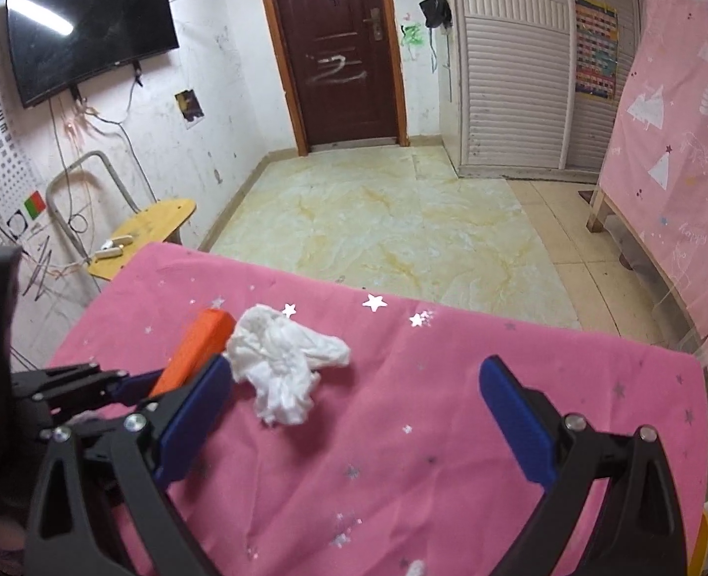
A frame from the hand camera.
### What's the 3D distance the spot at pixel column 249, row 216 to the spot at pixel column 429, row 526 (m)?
1.918

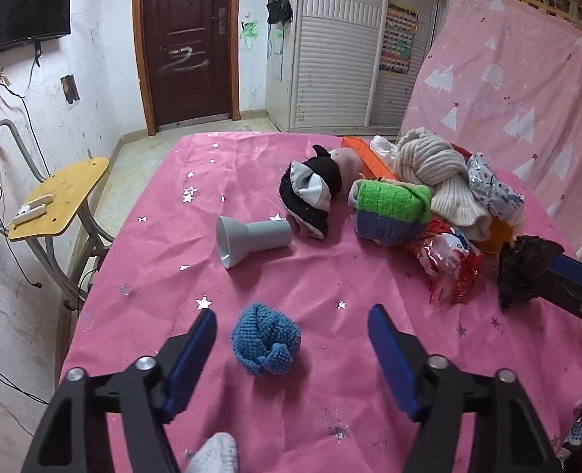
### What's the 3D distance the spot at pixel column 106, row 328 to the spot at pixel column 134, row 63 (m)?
2.442

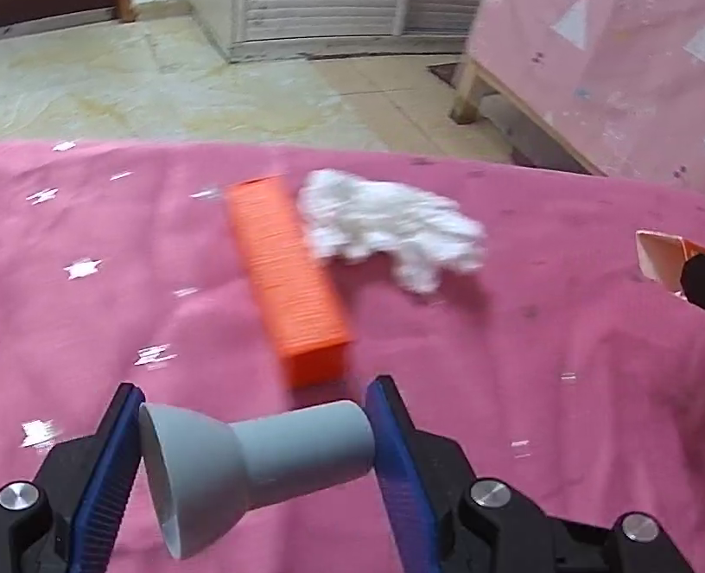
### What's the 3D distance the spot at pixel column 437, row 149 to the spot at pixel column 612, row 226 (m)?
1.485

